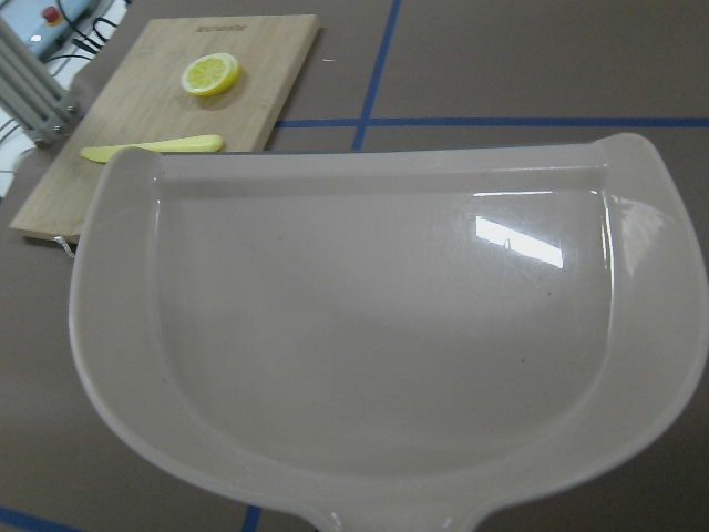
Prompt: How much depth separates point (203, 466) from point (82, 98)?
Response: roughly 49.3 centimeters

Prompt: distance camera point (288, 126)
Response: roughly 55.6 centimeters

Prompt: So how far is point (72, 497) from point (473, 392)?
Response: roughly 35.5 centimeters

Prompt: Compute the depth of point (72, 497) in camera coordinates.
Response: roughly 40.0 centimeters

Prompt: Point (61, 357) — depth?
Response: roughly 47.3 centimeters

Prompt: How distant is point (462, 169) from point (82, 98)?
Response: roughly 62.2 centimeters

